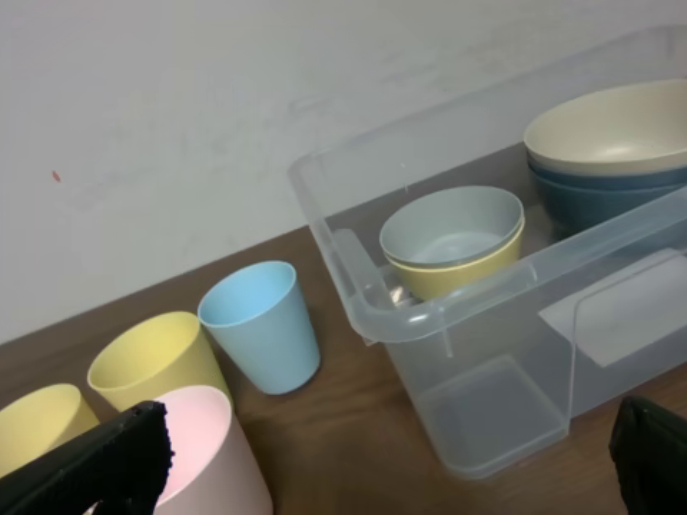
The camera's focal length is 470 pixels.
(1) how much do we translate the arm in the plane perpendicular to the gripper's axis to target the pink cup at (216, 485)
Options: left 3.1 inches and down 4.8 inches | right 3.1 inches and down 4.8 inches | right 3.1 inches and up 4.8 inches | left 3.1 inches and up 4.8 inches
Solution: left 3.1 inches and down 4.8 inches
(2) Looking at the gripper, is the yellow bowl at (430, 283) off to its left or its right?
Options: left | right
Solution: right
(3) How far is the yellow cup at (138, 358) from where the fingertips are?
Options: 19.9 inches | 12.1 inches | 4.5 inches | 7.4 inches
Solution: 12.1 inches
(4) how far forward along the gripper's axis is the blue-grey bowl at (621, 179) relative to the finger tips
Options: 3.8 inches | 6.0 inches | 9.6 inches
Solution: 9.6 inches
(5) lateral offset of the blue-grey bowl at (621, 179) from the gripper fingers?
Options: right 6.6 inches | left 6.6 inches
Solution: right 6.6 inches
(6) What's the forward offset of the yellow bowl at (430, 283) from the fingertips along the tool axis?
Options: 2.9 inches | 5.2 inches | 9.5 inches | 17.4 inches
Solution: 9.5 inches
(7) Depth reading at the pink cup at (216, 485)?
Options: 5.9 inches | 4.1 inches | 8.6 inches | 12.6 inches
Solution: 8.6 inches
